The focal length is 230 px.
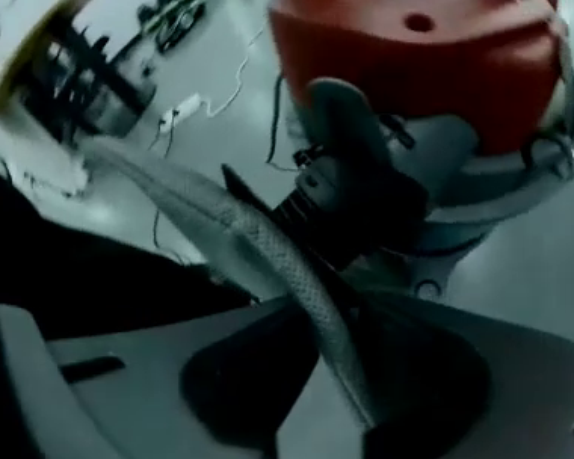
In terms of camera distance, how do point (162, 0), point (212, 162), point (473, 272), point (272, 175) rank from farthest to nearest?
point (162, 0)
point (212, 162)
point (272, 175)
point (473, 272)

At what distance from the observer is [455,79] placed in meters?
0.066

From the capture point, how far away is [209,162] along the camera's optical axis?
2.565 ft

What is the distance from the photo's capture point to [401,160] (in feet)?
0.300

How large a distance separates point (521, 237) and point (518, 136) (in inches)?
16.95

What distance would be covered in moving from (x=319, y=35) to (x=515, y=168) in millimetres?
139

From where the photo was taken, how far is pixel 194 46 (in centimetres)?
132.5

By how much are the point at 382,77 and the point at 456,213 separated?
10.4cm

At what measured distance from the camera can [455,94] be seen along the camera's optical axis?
0.072 meters

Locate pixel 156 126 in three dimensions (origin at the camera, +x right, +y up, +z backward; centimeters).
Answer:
(-70.4, 50.1, -107.7)

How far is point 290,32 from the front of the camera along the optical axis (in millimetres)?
101

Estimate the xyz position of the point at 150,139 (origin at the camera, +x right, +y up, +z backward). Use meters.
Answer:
(-0.710, 0.418, -1.057)

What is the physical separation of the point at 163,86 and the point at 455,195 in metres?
1.693

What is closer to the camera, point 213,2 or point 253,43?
point 253,43

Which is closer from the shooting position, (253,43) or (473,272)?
(473,272)

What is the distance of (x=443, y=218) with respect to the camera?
131 mm

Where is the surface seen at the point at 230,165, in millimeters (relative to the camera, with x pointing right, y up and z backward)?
(-189, 202, -731)

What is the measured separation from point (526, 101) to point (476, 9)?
5.4 centimetres

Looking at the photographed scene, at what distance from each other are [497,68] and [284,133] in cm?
66.0

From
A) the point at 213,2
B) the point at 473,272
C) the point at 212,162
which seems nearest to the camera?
the point at 473,272

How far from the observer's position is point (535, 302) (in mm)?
290

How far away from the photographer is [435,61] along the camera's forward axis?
63mm

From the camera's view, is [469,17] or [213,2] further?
[213,2]
